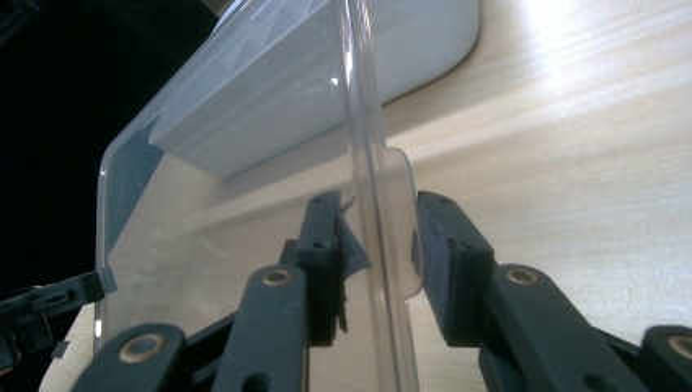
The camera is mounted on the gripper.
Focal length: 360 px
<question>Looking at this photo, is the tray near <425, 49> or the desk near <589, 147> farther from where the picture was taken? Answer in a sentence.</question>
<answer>Checking the tray near <425, 49> against the desk near <589, 147>, the farther from the camera turns out to be the tray.</answer>
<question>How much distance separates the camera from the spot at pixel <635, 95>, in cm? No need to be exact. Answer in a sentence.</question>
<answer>The estimated depth of the spot at pixel <635, 95> from the camera is 14 centimeters.</answer>
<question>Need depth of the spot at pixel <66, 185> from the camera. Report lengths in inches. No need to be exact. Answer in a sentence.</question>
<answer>The spot at pixel <66, 185> lies at roughly 47 inches from the camera.</answer>
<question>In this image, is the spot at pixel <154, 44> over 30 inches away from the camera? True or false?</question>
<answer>true</answer>
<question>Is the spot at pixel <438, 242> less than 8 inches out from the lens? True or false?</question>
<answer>true</answer>
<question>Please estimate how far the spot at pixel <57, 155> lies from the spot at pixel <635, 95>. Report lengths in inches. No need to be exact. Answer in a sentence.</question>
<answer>Between the spot at pixel <57, 155> and the spot at pixel <635, 95>, the distance is 60 inches.</answer>
